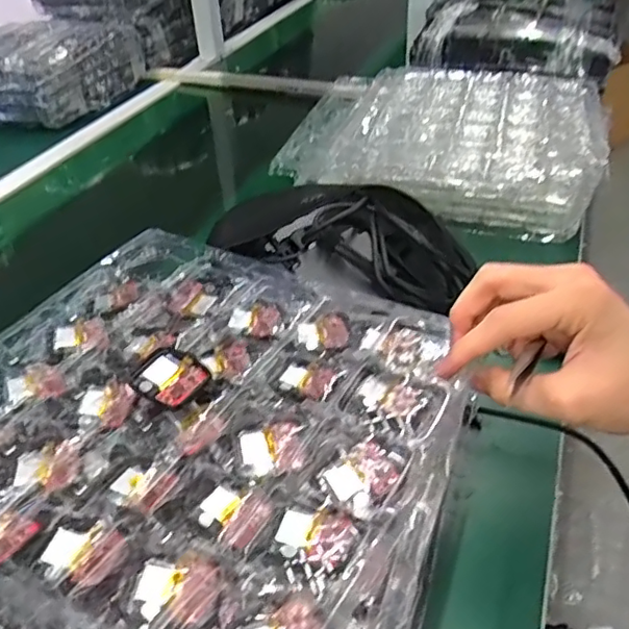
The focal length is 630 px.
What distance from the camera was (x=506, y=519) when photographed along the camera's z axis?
0.46m

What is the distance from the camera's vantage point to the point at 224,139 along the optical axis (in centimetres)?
143.2

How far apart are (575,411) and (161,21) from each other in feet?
3.98

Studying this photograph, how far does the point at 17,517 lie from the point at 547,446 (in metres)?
0.37

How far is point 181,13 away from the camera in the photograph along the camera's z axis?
4.345 ft

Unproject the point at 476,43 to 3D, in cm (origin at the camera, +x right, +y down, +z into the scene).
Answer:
(26.9, -45.0, 104.0)

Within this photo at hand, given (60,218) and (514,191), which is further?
(60,218)

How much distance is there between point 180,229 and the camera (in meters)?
1.55

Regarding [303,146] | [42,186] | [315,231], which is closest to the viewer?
[315,231]

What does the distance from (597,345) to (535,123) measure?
0.51m

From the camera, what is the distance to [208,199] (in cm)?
154.1

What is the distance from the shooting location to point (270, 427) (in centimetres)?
36.2

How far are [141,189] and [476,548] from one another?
1.22 meters

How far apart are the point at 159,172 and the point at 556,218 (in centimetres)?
99.3

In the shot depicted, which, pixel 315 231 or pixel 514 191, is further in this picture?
pixel 514 191

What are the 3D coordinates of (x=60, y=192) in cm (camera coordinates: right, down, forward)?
(-44.8, -21.6, 110.8)

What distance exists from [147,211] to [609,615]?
123.3 cm

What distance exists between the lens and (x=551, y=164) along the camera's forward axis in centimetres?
67.9

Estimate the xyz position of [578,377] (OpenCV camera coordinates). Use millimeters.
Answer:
(142, 34, 336)

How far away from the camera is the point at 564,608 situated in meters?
1.02

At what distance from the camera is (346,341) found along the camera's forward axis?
1.379ft

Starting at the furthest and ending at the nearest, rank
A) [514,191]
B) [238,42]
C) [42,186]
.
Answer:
[238,42]
[42,186]
[514,191]
